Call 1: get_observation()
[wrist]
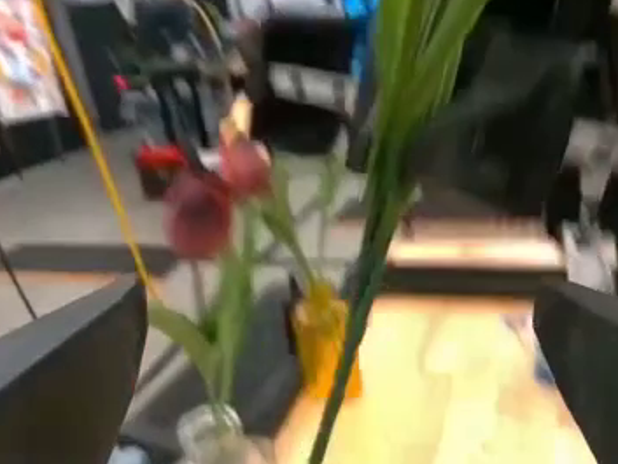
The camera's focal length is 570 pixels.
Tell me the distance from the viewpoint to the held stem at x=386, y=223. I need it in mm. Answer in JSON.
{"result_mm": 160}
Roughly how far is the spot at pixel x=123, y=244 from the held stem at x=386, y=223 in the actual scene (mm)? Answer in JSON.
{"result_mm": 3594}
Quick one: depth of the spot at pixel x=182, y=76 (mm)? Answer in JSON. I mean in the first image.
{"result_mm": 4378}
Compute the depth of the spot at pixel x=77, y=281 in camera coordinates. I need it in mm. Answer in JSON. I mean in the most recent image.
{"result_mm": 3107}
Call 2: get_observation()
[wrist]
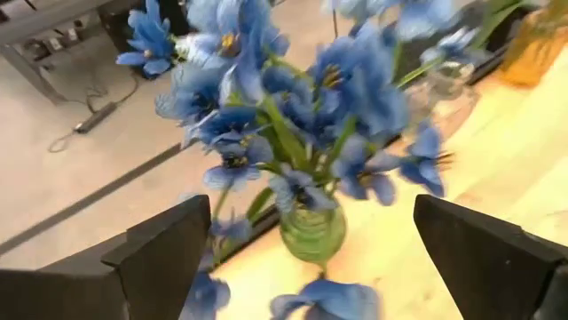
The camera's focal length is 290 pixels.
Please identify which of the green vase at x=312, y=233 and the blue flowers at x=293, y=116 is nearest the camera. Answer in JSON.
{"result": "blue flowers"}
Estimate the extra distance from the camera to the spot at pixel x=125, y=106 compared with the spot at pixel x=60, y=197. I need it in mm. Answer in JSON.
{"result_mm": 408}
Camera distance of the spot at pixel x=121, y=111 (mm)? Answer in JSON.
{"result_mm": 1934}
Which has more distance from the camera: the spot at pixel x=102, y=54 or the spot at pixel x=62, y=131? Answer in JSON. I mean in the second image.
{"result": "spot at pixel x=102, y=54"}
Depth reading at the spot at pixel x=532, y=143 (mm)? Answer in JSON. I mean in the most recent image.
{"result_mm": 395}
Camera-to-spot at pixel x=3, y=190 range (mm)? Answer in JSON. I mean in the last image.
{"result_mm": 1653}
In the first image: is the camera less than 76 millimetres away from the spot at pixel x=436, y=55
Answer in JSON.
{"result": false}
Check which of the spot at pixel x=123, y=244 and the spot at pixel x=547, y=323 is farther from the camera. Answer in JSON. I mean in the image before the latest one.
{"result": "spot at pixel x=123, y=244"}
